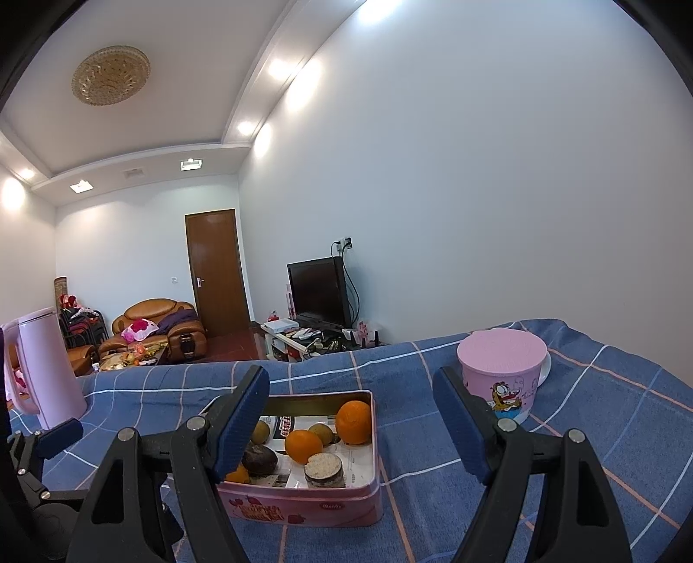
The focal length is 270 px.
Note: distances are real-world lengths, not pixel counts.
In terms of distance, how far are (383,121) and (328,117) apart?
649 millimetres

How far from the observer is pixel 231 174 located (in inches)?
162.37

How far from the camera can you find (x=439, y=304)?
121.5 cm

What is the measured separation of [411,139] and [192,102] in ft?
8.67

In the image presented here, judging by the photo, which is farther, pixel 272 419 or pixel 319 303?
pixel 319 303

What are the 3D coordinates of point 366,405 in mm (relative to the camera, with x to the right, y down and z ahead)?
(18, 112, 265)

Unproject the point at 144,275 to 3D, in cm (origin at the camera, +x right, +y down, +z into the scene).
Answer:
(-326.9, -37.1, 331.6)

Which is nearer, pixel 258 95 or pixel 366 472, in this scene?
pixel 366 472

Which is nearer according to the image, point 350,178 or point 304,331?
point 350,178

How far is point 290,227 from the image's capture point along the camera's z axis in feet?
8.12

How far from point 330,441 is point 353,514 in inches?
4.84

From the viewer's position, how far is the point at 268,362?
1.236 feet

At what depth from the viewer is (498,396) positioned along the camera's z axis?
0.22m

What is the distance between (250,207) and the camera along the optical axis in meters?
3.58

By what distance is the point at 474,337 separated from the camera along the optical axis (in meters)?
0.29

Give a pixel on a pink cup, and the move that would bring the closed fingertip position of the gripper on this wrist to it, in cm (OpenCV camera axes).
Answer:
[502,372], offset (14.1, 3.2, 8.1)

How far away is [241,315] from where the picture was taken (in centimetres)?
433.0

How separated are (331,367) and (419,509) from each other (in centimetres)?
22.8
